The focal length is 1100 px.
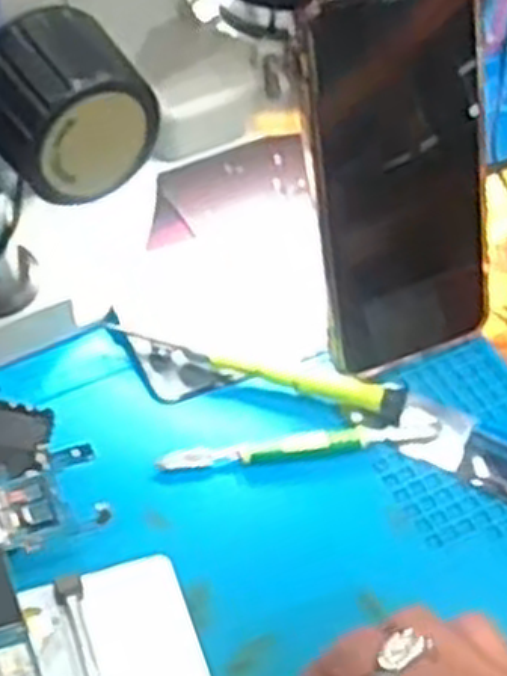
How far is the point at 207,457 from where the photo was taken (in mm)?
452

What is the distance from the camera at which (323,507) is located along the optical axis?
17.57 inches

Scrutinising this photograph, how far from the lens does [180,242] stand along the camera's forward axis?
0.53 m

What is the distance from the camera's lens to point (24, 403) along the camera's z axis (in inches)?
18.25

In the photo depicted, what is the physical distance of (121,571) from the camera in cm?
41.5

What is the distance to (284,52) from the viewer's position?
0.43m

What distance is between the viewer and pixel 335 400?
0.48 m

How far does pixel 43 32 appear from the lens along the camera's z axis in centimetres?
35.1

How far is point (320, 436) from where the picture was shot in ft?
1.51
